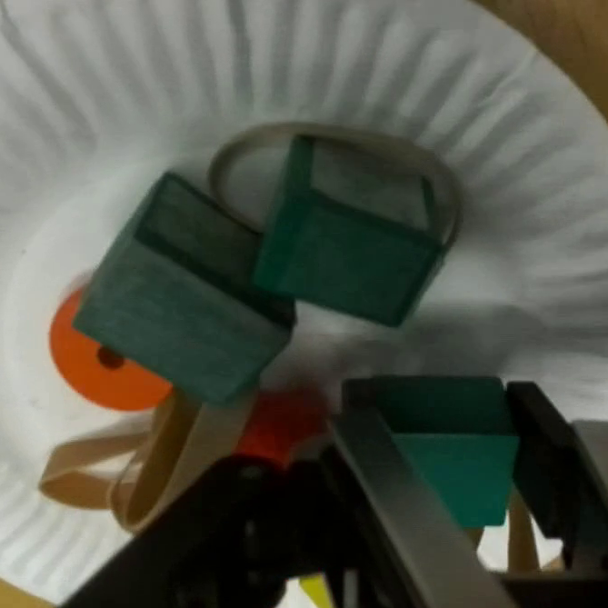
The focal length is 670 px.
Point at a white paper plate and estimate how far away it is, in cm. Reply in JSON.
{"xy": [9, 124], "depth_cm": 14.7}
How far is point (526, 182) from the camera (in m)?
0.152
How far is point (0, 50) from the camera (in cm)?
13.8
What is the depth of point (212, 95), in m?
0.145
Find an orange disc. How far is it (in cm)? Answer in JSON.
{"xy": [102, 375], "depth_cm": 18.7}
